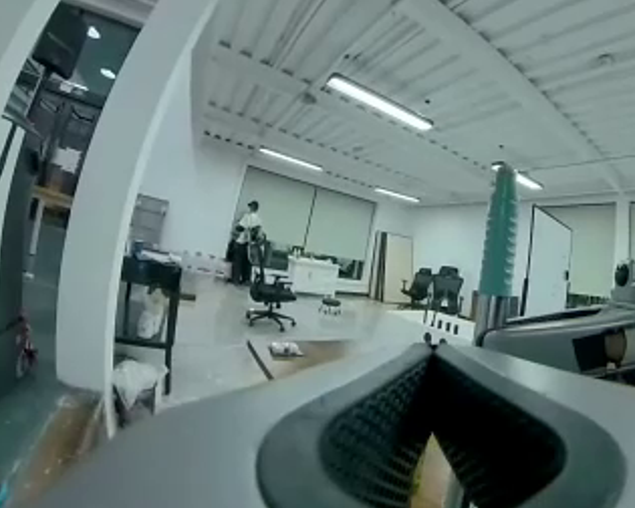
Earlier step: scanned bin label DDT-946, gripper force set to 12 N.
**Kindly provide the distance between the teal grip at [500, 248] and the point at [629, 71]. (Unit: m) Digits only.**
2.77

**Camera distance of the teal grip at [500, 248]? (Unit: m) Digits only.**
0.18

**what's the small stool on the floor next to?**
the white desk

**If you measured straight from the point at [224, 379] to the point at [462, 39] with a ruler, what would you get? (Unit: m) Digits only.**
3.11

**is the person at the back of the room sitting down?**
No, the person at the back is standing.

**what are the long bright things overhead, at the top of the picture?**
They're ceiling light fixtures.

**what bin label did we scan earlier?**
DDT-946

